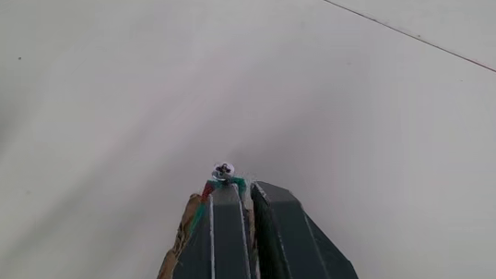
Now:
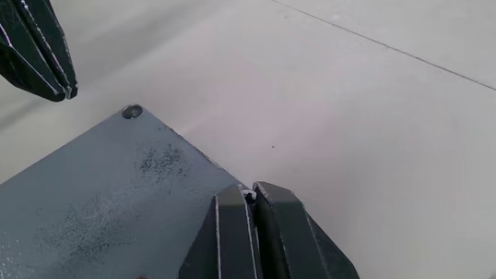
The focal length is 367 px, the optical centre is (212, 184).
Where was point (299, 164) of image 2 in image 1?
[73, 73]
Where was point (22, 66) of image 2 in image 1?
moved
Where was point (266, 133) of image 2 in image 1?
[45, 43]
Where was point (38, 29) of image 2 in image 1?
out of view
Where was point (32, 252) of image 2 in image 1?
out of view
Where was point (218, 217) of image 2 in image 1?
on the gripper
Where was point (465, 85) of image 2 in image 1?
out of view
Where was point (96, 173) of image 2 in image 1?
out of view
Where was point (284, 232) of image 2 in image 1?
on the gripper
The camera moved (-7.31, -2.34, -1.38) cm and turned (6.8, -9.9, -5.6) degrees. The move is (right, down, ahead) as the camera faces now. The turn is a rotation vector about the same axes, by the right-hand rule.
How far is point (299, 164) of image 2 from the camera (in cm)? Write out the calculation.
In image 1: (73, 73)
Lens distortion: small
Without the rotation = (73, 73) rotated by (-6.8, 9.9, 5.6) degrees = (153, 114)
Parallax in x = 153 - 299 = -146 px
Pixels from centre = 153 - 212 = -59 px
Depth = (focal length * move right - pixels from centre * move ahead) / parallax = (367 * (-7.31) - (-59) * (-1.38)) / (-146) = (-2682.77 - 81.42) / (-146) = -2764.19 / (-146) = 18.9 cm
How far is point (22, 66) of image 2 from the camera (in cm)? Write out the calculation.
In image 1: it moved, so can't triangulate
Depth by eye: about 10.7 cm
